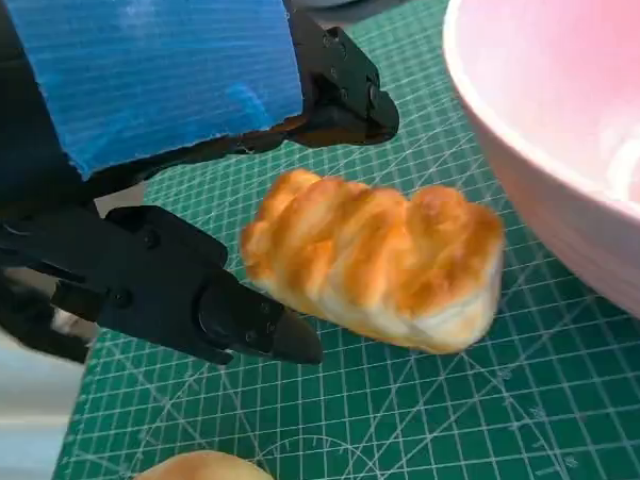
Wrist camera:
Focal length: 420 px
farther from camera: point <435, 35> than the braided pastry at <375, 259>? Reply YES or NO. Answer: YES
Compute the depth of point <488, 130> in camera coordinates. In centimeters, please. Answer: ~8.7 centimeters
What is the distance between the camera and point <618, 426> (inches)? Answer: ~5.0 inches
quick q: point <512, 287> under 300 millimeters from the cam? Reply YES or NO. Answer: YES
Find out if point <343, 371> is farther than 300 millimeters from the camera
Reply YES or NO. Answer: NO
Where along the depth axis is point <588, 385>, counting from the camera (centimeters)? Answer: ~13.6 centimeters
